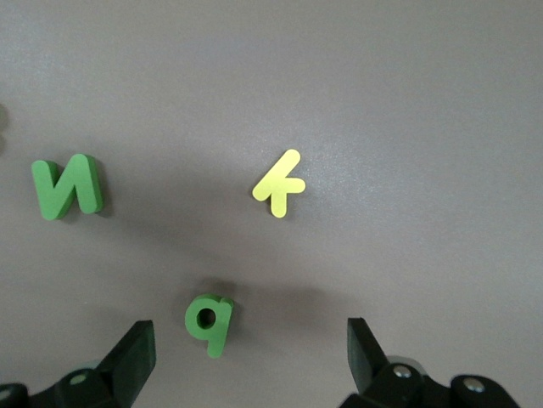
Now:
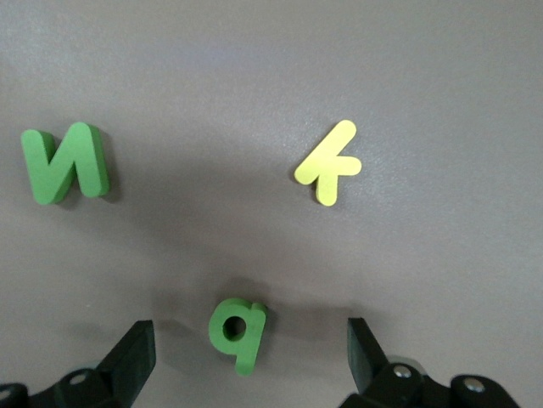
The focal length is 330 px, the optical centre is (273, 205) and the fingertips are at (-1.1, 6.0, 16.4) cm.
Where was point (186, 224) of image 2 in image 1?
[166, 234]
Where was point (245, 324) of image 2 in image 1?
[215, 315]
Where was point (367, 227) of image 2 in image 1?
[314, 234]
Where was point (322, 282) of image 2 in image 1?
[279, 278]
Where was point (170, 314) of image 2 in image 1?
[154, 307]
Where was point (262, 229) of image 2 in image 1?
[228, 237]
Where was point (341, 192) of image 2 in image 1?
[291, 206]
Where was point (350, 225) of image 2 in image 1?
[300, 233]
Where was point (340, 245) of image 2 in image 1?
[292, 249]
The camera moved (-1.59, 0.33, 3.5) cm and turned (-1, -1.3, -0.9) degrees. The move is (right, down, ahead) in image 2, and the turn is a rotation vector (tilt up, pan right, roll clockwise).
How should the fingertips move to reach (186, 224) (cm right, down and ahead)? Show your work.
In image 1: (166, 234)
Lens distortion: small
Without the rotation = (166, 234) rotated by (1, 1.3, 0.9) degrees = (174, 226)
Disparity in x = 174 − 186 = -12 px
Pixels from centre = 174 − 273 = -99 px
Depth = (focal length × move right − pixels from centre × move ahead) / disparity = (330 × (-1.59) − (-99) × 3.5) / (-12) = (-524.7 − (-346.5)) / (-12) = -178.2 / (-12) = 14.8 cm
Right of the camera = (x − centre x) × depth / focal length = (186 − 273) × 14.8 / 330 = -3.9 cm
Down from the camera = (y − centre y) × depth / focal length = (224 − 205) × 14.8 / 330 = 0.9 cm
Offset = (right, down, depth) − fingertips = (-3.9, 0.9, 14.8) − (-1.1, 6.0, 16.4) = (-2.8, -5.1, -1.6) cm
Between the fingers? no
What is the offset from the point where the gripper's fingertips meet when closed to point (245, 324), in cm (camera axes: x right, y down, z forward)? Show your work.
In image 1: (215, 315)
Lens distortion: small
Without the rotation = (215, 315) rotated by (1, 1.3, 0.9) degrees = (221, 307)
Disparity in x = 221 − 245 = -24 px
Pixels from centre = 221 − 273 = -52 px
Depth = (focal length × move right − pixels from centre × move ahead) / disparity = (330 × (-1.59) − (-52) × 3.5) / (-24) = (-524.7 − (-182)) / (-24) = -342.7 / (-24) = 14.3 cm
Right of the camera = (x − centre x) × depth / focal length = (245 − 273) × 14.3 / 330 = -1.2 cm
Down from the camera = (y − centre y) × depth / focal length = (324 − 205) × 14.3 / 330 = 5.2 cm
Offset = (right, down, depth) − fingertips = (-1.2, 5.2, 14.3) − (-1.1, 6.0, 16.4) = (-0.1, -0.8, -2.1) cm
Between the fingers? maybe
